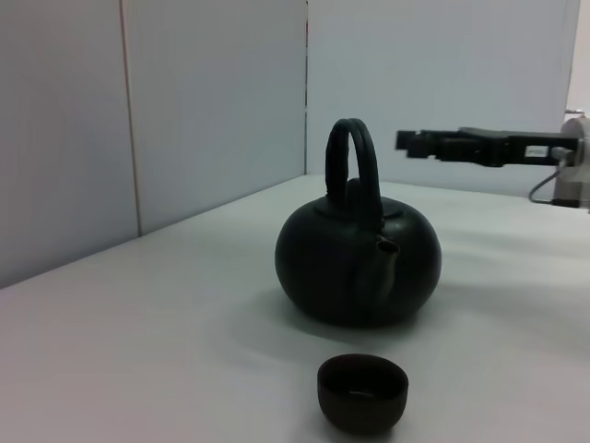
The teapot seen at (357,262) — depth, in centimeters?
39.0 cm
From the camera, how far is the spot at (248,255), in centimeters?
59.6 cm
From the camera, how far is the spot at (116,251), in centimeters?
61.2 cm
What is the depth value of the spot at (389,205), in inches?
17.0 in
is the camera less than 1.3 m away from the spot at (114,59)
yes
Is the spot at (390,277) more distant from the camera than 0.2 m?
yes
